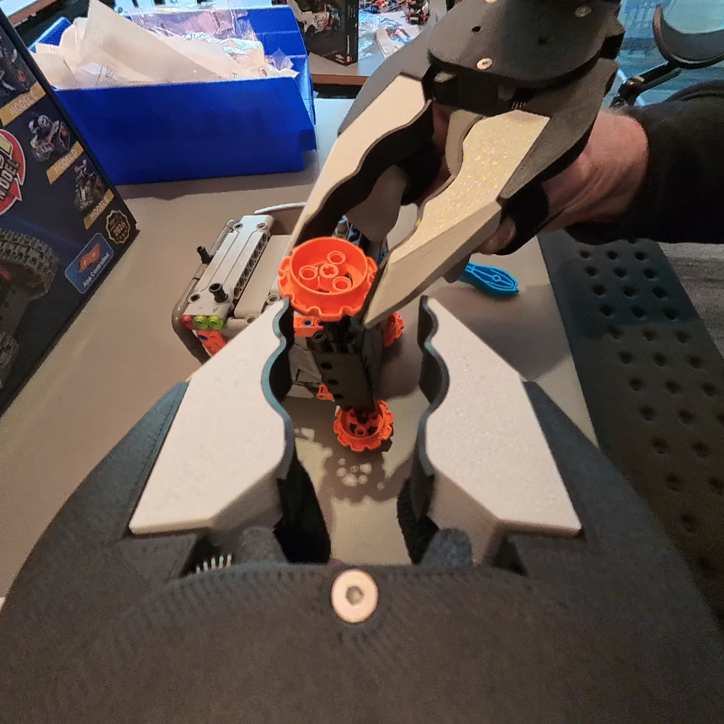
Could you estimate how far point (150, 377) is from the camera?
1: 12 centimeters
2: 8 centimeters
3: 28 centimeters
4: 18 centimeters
3
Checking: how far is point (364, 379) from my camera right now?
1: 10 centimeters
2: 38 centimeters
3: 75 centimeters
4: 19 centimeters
4
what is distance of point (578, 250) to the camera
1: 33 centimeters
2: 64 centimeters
1
